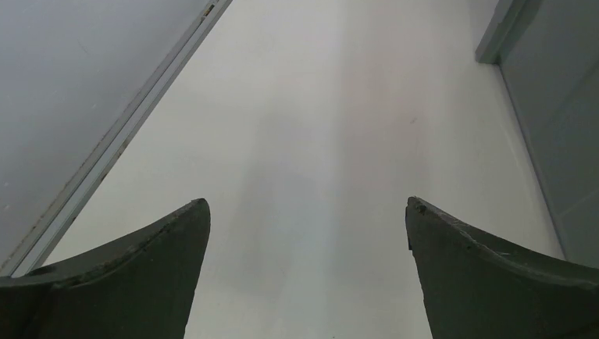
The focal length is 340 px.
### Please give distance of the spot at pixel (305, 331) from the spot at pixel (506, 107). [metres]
approx. 0.271 metres

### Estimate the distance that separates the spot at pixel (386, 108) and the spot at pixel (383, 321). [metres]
approx. 0.187 metres

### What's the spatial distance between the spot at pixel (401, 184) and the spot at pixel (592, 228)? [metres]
approx. 0.123 metres

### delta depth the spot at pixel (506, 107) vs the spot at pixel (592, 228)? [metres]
approx. 0.109 metres

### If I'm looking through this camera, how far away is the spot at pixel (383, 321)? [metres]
approx. 0.213 metres

